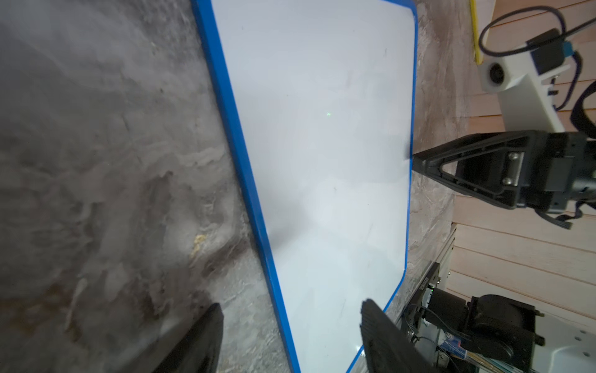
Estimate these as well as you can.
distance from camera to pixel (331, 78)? approximately 125 millimeters
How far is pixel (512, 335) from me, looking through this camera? approximately 302 millimeters
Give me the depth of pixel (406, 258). approximately 305 millimeters
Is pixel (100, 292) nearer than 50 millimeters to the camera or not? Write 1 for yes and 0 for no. 0
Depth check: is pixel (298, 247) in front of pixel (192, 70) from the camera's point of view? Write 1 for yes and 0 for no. 0
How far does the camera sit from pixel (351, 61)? approximately 136 millimeters
